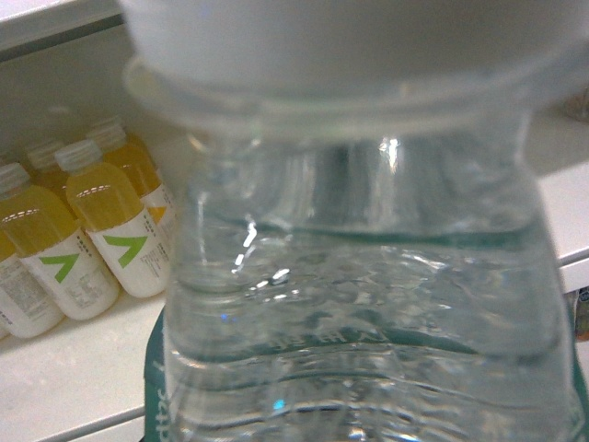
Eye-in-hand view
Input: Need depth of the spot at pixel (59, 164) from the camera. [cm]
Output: Maybe 36.9 centimetres.
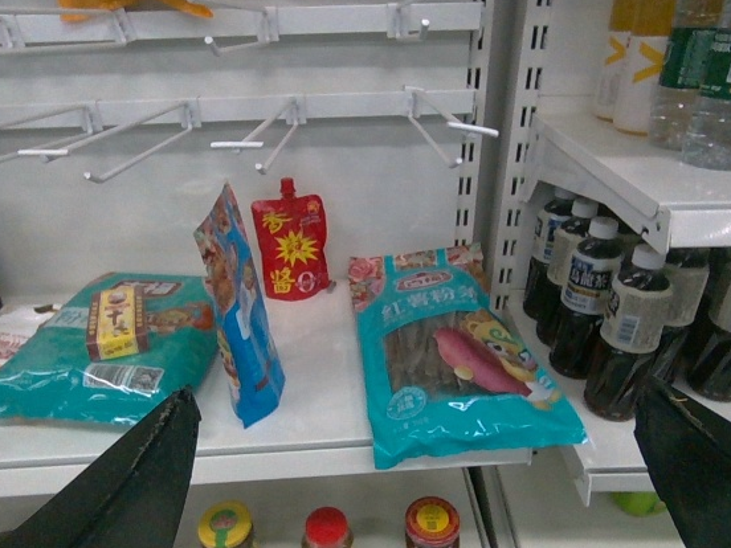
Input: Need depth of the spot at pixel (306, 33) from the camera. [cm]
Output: Maybe 63.4 centimetres.
